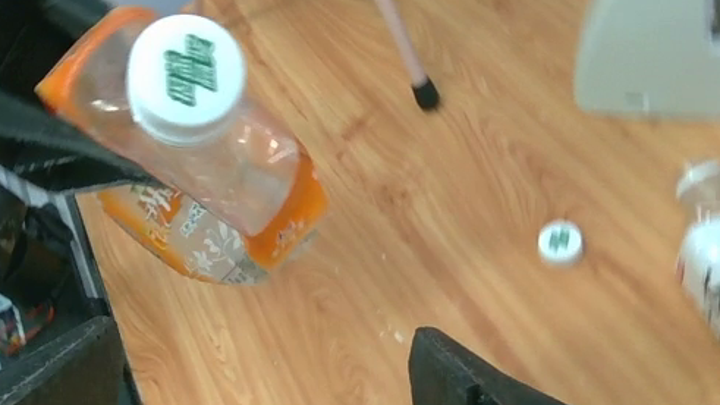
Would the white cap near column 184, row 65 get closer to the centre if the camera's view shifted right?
no
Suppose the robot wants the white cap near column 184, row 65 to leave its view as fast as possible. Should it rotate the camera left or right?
right
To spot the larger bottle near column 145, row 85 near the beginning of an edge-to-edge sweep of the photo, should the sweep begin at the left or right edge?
left
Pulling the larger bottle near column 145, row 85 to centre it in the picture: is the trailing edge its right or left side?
left
